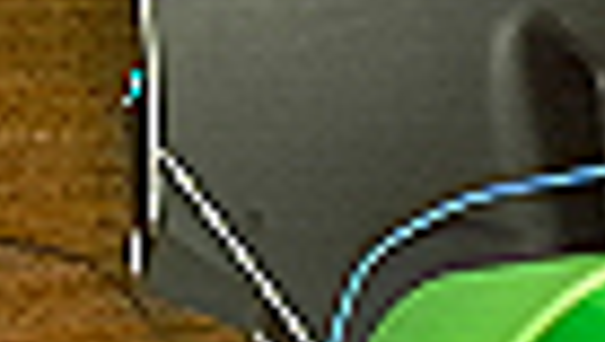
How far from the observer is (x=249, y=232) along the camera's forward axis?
0.410 m

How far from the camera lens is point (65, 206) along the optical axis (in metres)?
0.681

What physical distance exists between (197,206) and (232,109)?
0.180ft

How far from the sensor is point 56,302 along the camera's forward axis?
2.241ft

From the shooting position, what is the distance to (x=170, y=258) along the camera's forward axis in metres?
0.411

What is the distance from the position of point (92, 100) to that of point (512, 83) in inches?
15.13

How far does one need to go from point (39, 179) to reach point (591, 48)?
45.4cm

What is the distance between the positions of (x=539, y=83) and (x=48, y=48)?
43.0 cm

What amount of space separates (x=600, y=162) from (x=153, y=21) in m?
0.238

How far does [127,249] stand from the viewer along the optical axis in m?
0.687

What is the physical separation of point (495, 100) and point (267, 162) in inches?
5.12

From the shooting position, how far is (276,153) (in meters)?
0.421

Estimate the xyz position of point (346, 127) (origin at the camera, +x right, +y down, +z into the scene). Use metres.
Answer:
(0.023, -0.024, 0.430)

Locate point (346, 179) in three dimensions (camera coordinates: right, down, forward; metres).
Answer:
(0.023, 0.004, 0.426)

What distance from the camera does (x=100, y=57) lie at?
2.252ft

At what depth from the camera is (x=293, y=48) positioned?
16.94 inches

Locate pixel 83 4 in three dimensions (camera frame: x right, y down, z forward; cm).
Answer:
(-19.2, -14.6, 67.8)

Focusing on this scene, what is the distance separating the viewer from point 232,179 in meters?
0.413
